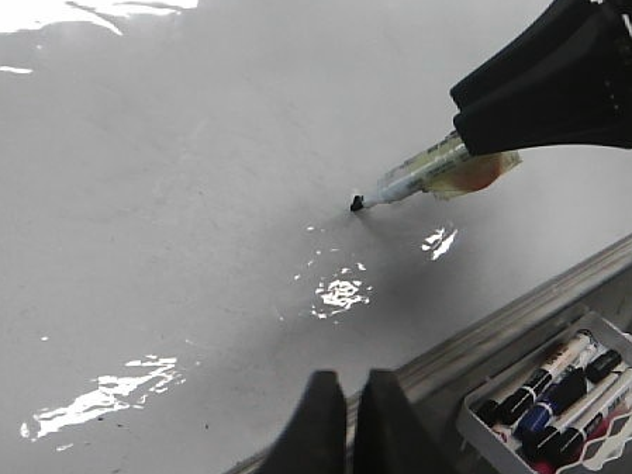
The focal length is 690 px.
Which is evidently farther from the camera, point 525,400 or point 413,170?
point 525,400

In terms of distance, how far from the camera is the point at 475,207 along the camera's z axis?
396 millimetres

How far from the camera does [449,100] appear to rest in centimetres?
40.0

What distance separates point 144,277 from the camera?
283 millimetres

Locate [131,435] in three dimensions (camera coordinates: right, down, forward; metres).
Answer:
(-0.069, 0.075, 0.270)

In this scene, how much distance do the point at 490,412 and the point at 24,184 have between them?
1.290ft

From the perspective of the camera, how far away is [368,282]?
34.5 cm

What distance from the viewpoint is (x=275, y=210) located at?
0.323 meters

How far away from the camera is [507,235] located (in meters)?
0.408

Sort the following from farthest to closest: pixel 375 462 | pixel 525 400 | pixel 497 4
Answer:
pixel 525 400
pixel 497 4
pixel 375 462

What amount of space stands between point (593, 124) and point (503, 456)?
1.028 feet

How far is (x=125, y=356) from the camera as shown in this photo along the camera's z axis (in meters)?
0.274

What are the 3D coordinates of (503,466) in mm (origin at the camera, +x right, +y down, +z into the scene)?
(137, 168, 507)

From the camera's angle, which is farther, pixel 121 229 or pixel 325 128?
pixel 325 128

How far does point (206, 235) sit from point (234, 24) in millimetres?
103

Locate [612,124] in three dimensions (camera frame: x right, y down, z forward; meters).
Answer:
(0.116, -0.044, 0.267)

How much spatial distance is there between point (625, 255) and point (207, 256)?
0.306 m

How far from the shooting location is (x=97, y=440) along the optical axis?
26.3cm

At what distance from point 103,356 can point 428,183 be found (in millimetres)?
160

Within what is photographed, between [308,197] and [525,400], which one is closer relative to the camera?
[308,197]

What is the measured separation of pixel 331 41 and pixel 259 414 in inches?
7.44

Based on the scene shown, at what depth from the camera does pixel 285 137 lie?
1.091ft

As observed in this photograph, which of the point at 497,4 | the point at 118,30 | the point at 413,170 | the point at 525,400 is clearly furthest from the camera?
the point at 525,400
